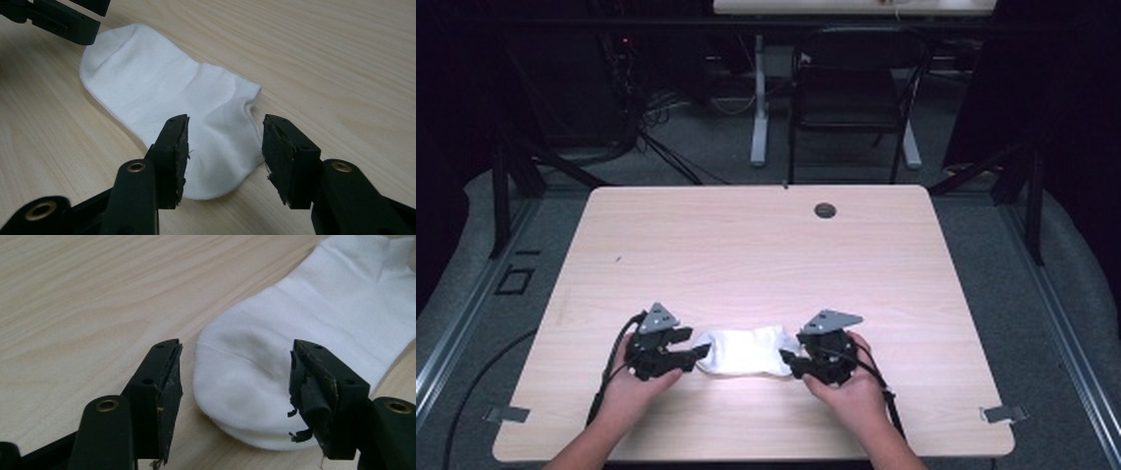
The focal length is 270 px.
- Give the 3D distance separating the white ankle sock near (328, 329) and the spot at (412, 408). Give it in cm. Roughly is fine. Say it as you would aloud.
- Ten centimetres
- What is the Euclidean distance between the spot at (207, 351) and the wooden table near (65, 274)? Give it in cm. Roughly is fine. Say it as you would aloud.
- Eleven centimetres
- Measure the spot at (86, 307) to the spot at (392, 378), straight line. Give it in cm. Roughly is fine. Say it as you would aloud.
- Eighteen centimetres
